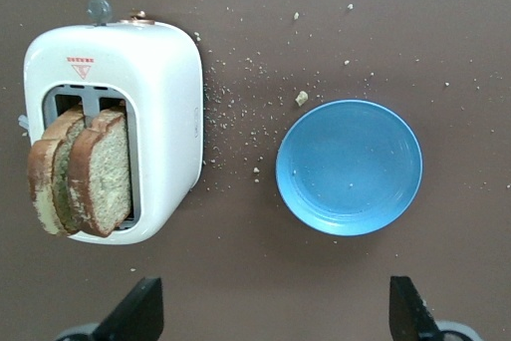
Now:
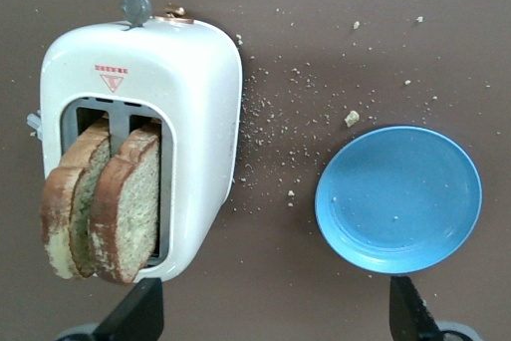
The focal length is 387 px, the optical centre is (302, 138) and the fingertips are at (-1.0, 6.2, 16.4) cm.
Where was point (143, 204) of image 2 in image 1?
[114, 169]
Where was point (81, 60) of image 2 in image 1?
[55, 54]
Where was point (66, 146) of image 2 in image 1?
[47, 126]
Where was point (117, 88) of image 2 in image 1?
[86, 75]
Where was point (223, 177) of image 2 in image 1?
[190, 154]
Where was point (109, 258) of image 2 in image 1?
[85, 209]
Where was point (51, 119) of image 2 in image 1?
[34, 105]
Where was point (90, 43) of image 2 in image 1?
[61, 40]
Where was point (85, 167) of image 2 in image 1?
[62, 139]
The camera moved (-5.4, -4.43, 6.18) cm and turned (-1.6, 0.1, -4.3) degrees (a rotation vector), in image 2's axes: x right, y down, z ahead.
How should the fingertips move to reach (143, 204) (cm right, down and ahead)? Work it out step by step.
In image 1: (114, 169)
Lens distortion: small
Without the rotation = (114, 169) rotated by (1.6, -0.1, 4.3) degrees = (112, 144)
Shift in y = 144 - 204 = -60 px
Pixels from centre = 144 - 138 = 6 px
Depth = (focal length * move down - pixels from centre * move ahead) / shift = (387 * (-4.43) - 6 * 6.18) / (-60) = (-1714.41 - 37.08) / (-60) = -1751.49 / (-60) = 29.2 cm
Right of the camera = (x - centre x) * depth / focal length = (143 - 302) * 29.2 / 387 = -12.0 cm
Down from the camera = (y - centre y) * depth / focal length = (204 - 138) * 29.2 / 387 = 5.0 cm
Offset = (right, down, depth) - fingertips = (-12.0, 5.0, 29.2) - (-1.0, 6.2, 16.4) = (-11.0, -1.2, 12.8) cm
Between the fingers? no
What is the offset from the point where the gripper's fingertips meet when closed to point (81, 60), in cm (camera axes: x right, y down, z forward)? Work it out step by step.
In image 1: (55, 54)
Lens distortion: small
Without the rotation = (55, 54) rotated by (1.6, -0.1, 4.3) degrees = (60, 24)
Shift in y = 24 - 60 = -36 px
Pixels from centre = 24 - 138 = -114 px
Depth = (focal length * move down - pixels from centre * move ahead) / shift = (387 * (-4.43) - (-114) * 6.18) / (-36) = (-1714.41 - (-704.52)) / (-36) = -1009.89 / (-36) = 28.1 cm
Right of the camera ≈ -16.2 cm
Down from the camera ≈ -5.8 cm
Offset = (right, down, depth) - fingertips = (-16.2, -5.8, 28.1) - (-1.0, 6.2, 16.4) = (-15.2, -12.0, 11.7) cm
Between the fingers? no
